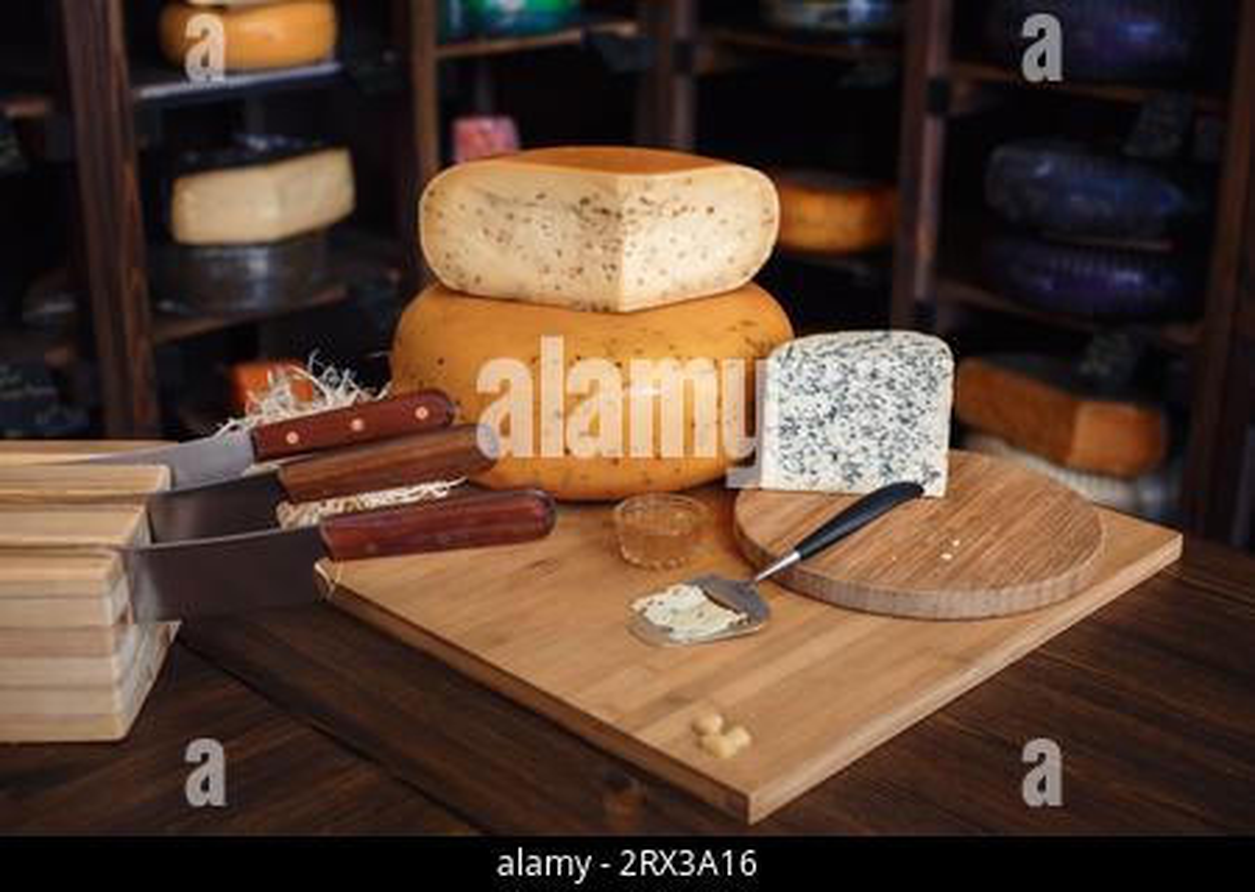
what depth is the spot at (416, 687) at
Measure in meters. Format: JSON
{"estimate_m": 1.47}

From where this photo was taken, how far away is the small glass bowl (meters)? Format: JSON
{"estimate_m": 1.57}

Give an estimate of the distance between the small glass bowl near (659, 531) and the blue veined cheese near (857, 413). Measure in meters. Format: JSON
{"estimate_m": 0.15}

